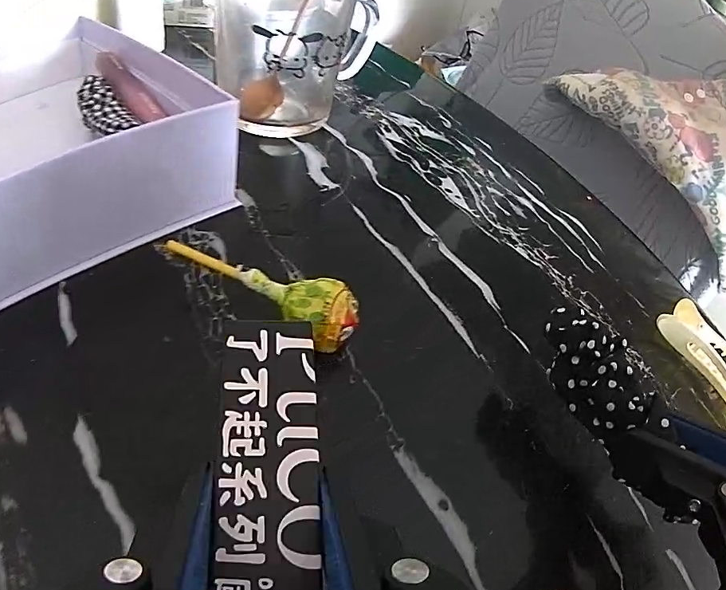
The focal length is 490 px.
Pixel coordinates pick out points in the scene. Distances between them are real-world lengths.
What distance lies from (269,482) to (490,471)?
0.094 m

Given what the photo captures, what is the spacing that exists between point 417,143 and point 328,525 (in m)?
0.280

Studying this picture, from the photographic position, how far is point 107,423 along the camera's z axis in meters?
0.144

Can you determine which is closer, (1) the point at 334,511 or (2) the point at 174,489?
(1) the point at 334,511

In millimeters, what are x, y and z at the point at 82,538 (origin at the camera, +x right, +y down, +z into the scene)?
(-82, 73, 116)

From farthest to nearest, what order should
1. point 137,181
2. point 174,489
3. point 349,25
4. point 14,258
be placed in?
point 349,25 > point 137,181 > point 14,258 > point 174,489

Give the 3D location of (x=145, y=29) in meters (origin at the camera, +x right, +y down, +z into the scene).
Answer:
(-0.174, -0.240, 0.353)

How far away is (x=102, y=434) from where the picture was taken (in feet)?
0.461

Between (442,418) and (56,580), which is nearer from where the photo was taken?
(56,580)

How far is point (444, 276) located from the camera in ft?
0.767

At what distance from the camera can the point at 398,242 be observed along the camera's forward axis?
243mm

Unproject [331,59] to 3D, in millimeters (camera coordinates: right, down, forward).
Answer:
(-13, -137, 262)

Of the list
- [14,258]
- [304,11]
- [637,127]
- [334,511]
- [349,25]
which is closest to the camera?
[334,511]

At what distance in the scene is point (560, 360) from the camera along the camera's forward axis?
0.562 feet

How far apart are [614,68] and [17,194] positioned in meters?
0.524

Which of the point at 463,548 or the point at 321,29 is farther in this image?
the point at 321,29

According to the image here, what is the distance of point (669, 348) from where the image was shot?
0.247 meters

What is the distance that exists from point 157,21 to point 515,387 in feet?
1.316

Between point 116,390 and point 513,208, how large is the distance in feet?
0.810

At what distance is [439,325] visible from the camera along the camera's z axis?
0.689 feet

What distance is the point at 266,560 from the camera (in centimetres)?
9.4

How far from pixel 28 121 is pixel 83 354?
0.694 ft

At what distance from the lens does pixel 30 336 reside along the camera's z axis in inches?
6.22
